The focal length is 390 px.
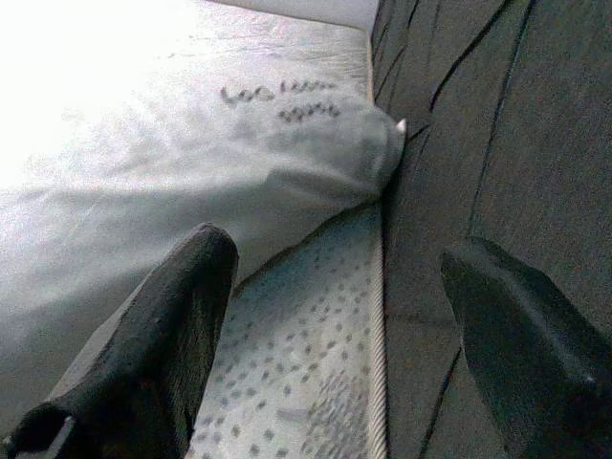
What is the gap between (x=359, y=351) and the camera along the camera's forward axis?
15.18 inches

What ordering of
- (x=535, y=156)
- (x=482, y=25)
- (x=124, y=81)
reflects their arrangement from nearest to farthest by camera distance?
(x=535, y=156) < (x=482, y=25) < (x=124, y=81)

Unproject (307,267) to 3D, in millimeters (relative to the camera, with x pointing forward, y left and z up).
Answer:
(459, -1, -49)

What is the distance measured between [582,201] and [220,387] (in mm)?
305

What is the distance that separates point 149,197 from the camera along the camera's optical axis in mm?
304

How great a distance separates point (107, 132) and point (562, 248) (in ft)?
1.097

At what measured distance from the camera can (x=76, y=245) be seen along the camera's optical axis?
271mm

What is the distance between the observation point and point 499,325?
0.251ft

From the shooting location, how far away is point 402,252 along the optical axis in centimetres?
40.7

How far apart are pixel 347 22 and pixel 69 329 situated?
4.017ft

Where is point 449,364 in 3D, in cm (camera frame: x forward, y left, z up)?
(25.1, -9.3, -9.0)

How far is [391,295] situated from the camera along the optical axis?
0.410m

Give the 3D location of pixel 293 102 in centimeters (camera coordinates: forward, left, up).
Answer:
(42.4, 1.5, 13.4)

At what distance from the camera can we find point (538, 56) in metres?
0.216

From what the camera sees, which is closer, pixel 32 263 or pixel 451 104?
pixel 32 263

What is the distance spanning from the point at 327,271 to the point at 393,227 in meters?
0.094

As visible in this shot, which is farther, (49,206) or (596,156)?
(49,206)

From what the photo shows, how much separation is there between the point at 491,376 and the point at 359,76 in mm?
943

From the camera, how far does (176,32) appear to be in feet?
3.294

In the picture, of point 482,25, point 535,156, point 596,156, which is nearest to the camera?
point 596,156

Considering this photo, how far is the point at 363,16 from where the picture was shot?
3.926 feet

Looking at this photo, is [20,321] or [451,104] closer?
[20,321]

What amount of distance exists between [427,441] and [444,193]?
0.185m
